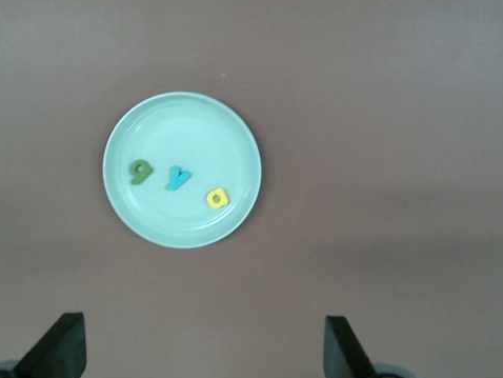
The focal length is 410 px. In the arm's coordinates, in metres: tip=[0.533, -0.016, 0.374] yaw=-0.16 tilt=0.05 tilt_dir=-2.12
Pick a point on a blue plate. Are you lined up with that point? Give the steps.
Blue plate: pixel (188, 137)
Going straight down, the gripper lands at: (229, 175)
Error right in the picture ≈ -0.052 m
Error up in the picture ≈ 0.049 m
Picture right, in the arm's axes = (cos(yaw), sin(yaw)) = (cos(-0.16), sin(-0.16)) = (0.987, -0.159)
Picture up, in the arm's axes = (-sin(yaw), cos(yaw)) = (0.159, 0.987)
Move = error right × picture right + error up × picture up = -0.052 × (0.987, -0.159) + 0.049 × (0.159, 0.987) = (-0.044, 0.057) m
Target = tip + move = (0.533, -0.016) + (-0.044, 0.057) = (0.489, 0.041) m
Length of the move = √((-0.044)² + 0.057²) = 0.072 m
Lined up (within 0.02 m)? 0.072 ≥ 0.02, so no
